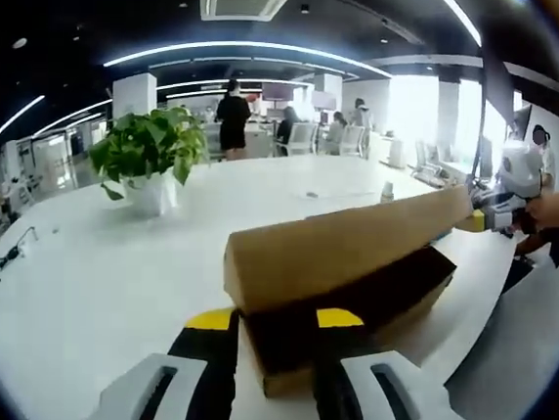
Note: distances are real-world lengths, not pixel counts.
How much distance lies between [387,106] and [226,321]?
6.19 metres

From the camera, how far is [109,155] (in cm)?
33.4

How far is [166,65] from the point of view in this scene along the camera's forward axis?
3.62 metres

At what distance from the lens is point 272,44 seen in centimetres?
325.4

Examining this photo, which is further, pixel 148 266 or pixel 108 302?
pixel 148 266

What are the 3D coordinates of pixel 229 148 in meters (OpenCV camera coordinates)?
(-0.699, -0.864, 2.741)

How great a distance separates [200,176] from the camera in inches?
33.29

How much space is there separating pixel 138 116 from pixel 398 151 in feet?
16.80

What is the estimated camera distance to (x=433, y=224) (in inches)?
5.83

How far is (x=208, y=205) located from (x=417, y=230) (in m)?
0.55

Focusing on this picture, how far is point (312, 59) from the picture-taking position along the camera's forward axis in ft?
14.42

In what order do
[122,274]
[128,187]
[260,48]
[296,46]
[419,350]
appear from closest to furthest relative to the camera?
[419,350] < [122,274] < [128,187] < [296,46] < [260,48]

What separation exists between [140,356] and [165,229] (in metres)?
0.33

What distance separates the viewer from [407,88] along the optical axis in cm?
397.7

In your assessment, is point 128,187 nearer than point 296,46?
Yes

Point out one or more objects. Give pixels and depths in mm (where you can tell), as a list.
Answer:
- brown cardboard shoe box (325, 256): 107 mm
- white table (101, 277)
- potted plant (150, 160): 413 mm

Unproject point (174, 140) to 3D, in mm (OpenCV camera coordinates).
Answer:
(-274, -185, 471)

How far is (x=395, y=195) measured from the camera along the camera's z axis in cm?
69.9
